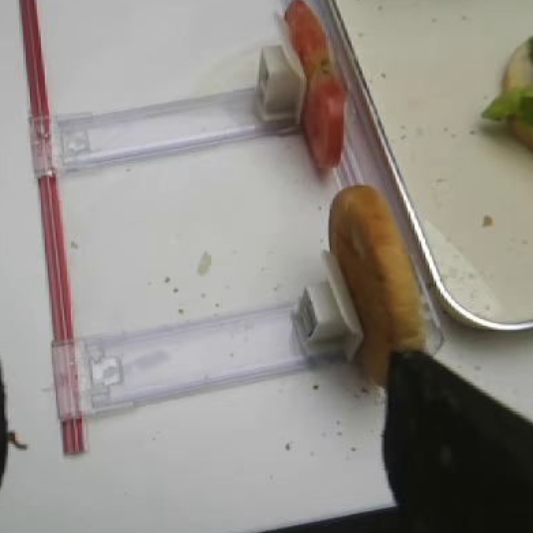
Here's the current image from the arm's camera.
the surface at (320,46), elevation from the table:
2.2 inches
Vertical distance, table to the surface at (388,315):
3.1 inches
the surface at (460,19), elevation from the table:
0.0 inches
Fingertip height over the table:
8.0 inches
